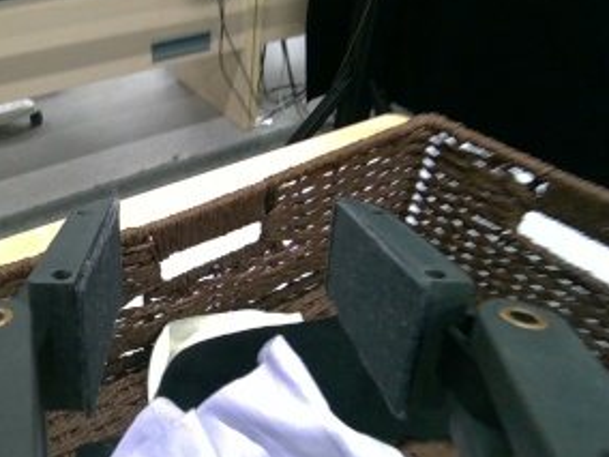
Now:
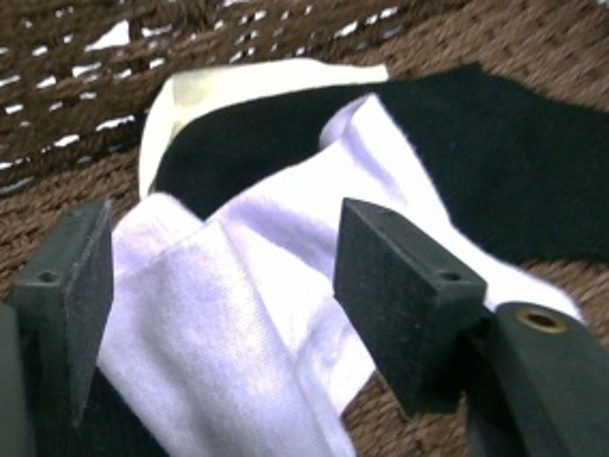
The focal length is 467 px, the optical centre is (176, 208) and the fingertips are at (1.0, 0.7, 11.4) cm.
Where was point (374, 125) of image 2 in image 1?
[283, 351]
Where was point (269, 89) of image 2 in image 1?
[229, 329]
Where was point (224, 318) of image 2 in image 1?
out of view
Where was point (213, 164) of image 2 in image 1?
[195, 378]
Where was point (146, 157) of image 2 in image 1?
[152, 375]
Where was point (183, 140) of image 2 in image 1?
[176, 363]
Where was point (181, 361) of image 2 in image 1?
out of view
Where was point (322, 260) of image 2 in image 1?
[264, 439]
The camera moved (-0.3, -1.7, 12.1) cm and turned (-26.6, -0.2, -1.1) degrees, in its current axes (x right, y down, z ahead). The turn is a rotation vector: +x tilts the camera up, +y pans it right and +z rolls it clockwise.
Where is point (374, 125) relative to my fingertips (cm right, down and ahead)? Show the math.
In image 1: (283, 351)
Lens distortion: small
Without the rotation = (283, 351) rotated by (26.6, 0.2, 1.1) degrees = (281, 131)
Parallax in x = 281 − 374 = -93 px
Pixels from centre = 281 − 176 = 105 px
Depth = (focal length × move right − pixels from centre × move ahead) / parallax = (467 × (-0.3) − 105 × 12.1) / (-93) = (-140.1 − 1270.5) / (-93) = -1410.6 / (-93) = 15.2 cm
Right of the camera = (x − centre x) × depth / focal length = (374 − 176) × 15.2 / 467 = 6.4 cm
Down from the camera = (y − centre y) × depth / focal length = (125 − 208) × 15.2 / 467 = -2.7 cm
From the fingertips = (right, down, depth) − fingertips = (6.4, -2.7, 15.2) − (1.0, 0.7, 11.4) = (5.4, -3.4, 3.8) cm
Between the fingers? no
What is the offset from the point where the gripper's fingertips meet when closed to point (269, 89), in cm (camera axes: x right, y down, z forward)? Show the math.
In image 1: (229, 329)
Lens distortion: small
Without the rotation = (229, 329) rotated by (26.6, 0.2, 1.1) degrees = (230, 109)
Parallax in x = 230 − 269 = -39 px
Pixels from centre = 230 − 176 = 54 px
Depth = (focal length × move right − pixels from centre × move ahead) / parallax = (467 × (-0.3) − 54 × 12.1) / (-39) = (-140.1 − 653.4) / (-39) = -793.5 / (-39) = 20.3 cm
Right of the camera = (x − centre x) × depth / focal length = (269 − 176) × 20.3 / 467 = 4.0 cm
Down from the camera = (y − centre y) × depth / focal length = (89 − 208) × 20.3 / 467 = -5.2 cm
From the fingertips = (right, down, depth) − fingertips = (4.0, -5.2, 20.3) − (1.0, 0.7, 11.4) = (3.0, -5.9, 8.9) cm
Between the fingers? no
